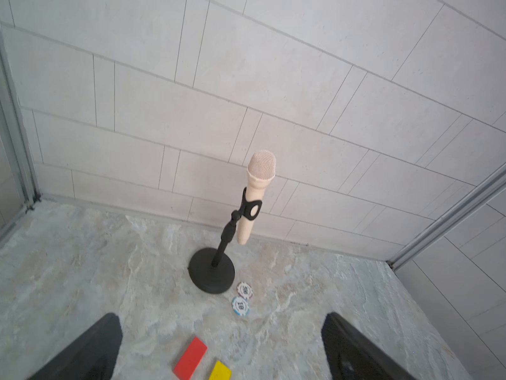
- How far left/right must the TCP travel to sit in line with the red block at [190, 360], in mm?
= left: 53
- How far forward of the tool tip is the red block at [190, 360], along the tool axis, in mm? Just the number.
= 137
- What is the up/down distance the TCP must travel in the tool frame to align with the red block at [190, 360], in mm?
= down: 292
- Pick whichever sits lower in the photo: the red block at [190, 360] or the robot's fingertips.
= the red block at [190, 360]
